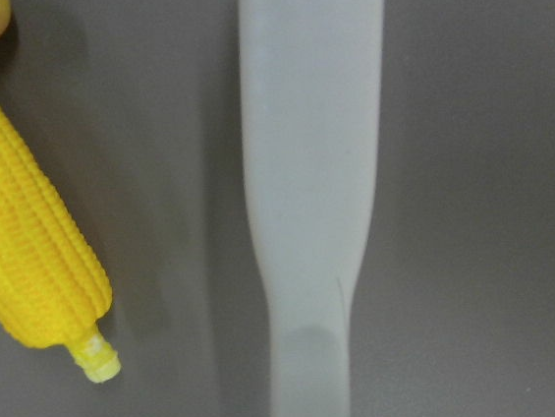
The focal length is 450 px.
By my estimate, the point at (432, 236) is 246 millimetres from the camera.
In this image, the depth of the point at (143, 371) is roughly 253 millimetres.
The estimated distance from the point at (143, 371) to the point at (519, 397) is 216 millimetres.
Of the two, the point at (161, 41) and the point at (519, 397), the one nearest the camera is the point at (161, 41).
Looking through the camera, the point at (330, 287) is about 169 millimetres away.
The depth of the point at (532, 9) is 228 millimetres.
A straight line from the point at (432, 236) to the point at (161, 41) would be 172 millimetres long.
The estimated depth of the point at (221, 346) from the camera is 253 millimetres.
